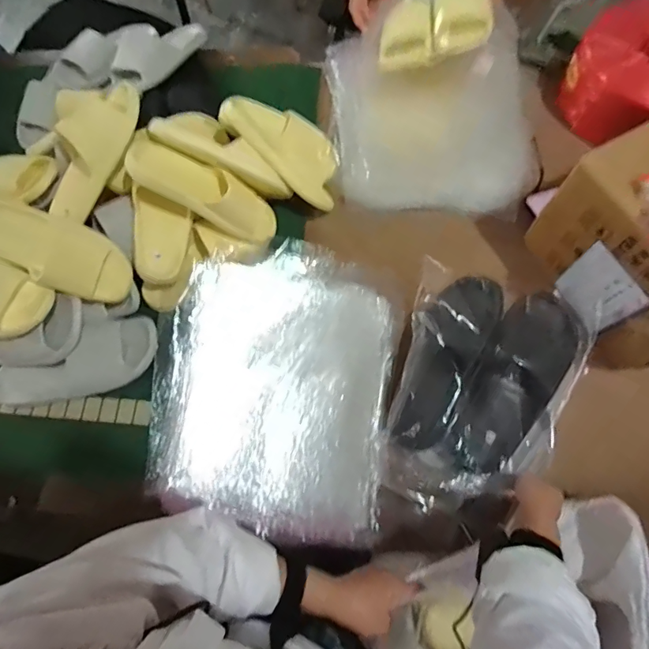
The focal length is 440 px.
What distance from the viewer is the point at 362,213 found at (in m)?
0.80

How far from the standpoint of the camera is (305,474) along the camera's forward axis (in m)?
0.67

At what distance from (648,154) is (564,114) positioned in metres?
0.38

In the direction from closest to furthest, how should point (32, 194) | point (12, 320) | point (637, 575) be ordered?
point (637, 575) < point (12, 320) < point (32, 194)

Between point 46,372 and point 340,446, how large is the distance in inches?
19.79

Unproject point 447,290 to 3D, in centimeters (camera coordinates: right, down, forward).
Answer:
(19.3, -5.4, 68.8)

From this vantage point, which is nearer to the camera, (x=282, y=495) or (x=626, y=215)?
(x=626, y=215)

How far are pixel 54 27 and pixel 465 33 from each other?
4.050ft

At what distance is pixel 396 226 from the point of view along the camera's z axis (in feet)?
2.59

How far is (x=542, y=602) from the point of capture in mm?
403

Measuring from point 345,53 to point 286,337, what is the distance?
1.986ft

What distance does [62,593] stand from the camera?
0.26 metres

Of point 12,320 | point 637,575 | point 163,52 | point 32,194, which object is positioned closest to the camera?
point 637,575

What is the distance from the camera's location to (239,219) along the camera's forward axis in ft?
2.47

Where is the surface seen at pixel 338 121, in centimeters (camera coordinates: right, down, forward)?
(2.7, -40.0, 86.2)

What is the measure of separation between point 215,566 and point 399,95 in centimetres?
83.1

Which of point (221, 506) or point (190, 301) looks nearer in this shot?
point (221, 506)

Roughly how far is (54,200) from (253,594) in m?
0.66

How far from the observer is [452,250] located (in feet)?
2.54

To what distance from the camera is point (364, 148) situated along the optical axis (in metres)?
0.83

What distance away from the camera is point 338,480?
0.66 m

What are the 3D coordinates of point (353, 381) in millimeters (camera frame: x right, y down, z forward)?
(47, 93, 713)

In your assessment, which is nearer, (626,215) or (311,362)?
(626,215)
